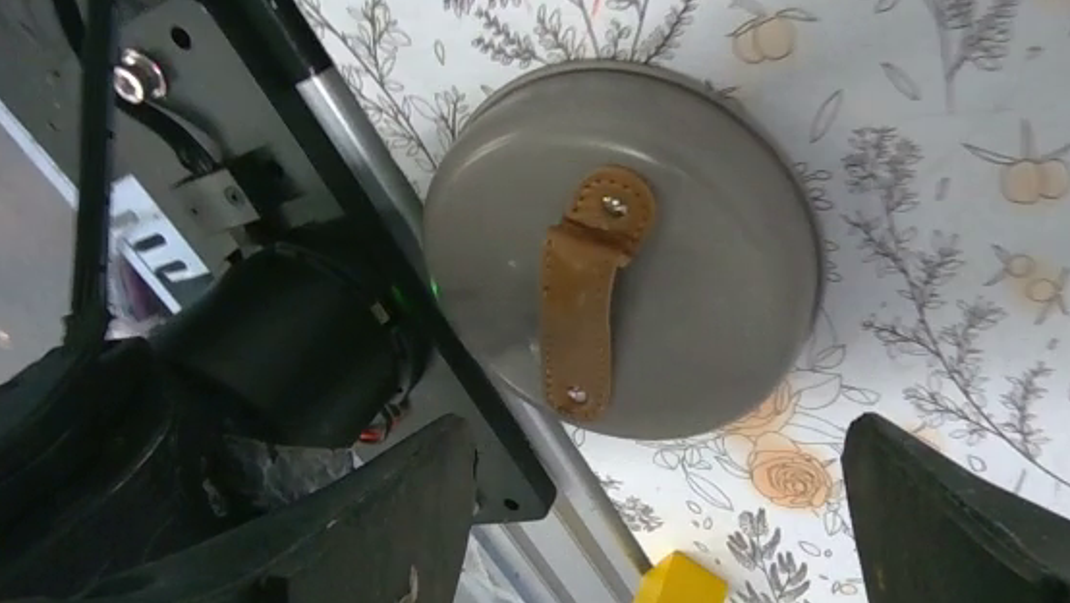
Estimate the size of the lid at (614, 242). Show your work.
Physical span ≈ 10.3 cm
Edges: (461, 130), (789, 372)
Span in pixels = √((789 − 461)² + (372 − 130)²) = 408 px
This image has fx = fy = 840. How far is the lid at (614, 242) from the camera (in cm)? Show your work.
Distance = focal length × physical span ÷ span in pixels = 840 × 10.3 ÷ 408 = 21.2 cm
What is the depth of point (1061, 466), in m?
0.24
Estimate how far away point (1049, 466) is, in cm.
23.8
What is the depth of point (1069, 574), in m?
0.07
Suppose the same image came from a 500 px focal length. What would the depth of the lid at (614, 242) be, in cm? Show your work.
Distance = focal length × physical span ÷ span in pixels = 500 × 10.3 ÷ 408 = 12.6 cm
